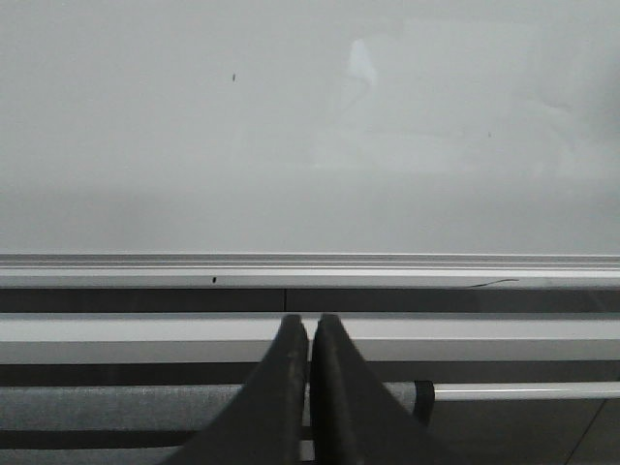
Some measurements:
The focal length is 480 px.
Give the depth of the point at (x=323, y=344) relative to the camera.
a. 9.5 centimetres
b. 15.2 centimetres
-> a. 9.5 centimetres
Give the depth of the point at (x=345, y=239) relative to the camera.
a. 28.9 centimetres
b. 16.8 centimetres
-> a. 28.9 centimetres
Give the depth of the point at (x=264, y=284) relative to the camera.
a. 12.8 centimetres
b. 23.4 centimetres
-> b. 23.4 centimetres
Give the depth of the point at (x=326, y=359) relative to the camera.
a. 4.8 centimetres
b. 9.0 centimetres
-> b. 9.0 centimetres
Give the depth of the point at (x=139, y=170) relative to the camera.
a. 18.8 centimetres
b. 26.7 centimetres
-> b. 26.7 centimetres
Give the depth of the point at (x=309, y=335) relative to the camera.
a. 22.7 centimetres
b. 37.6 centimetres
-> a. 22.7 centimetres
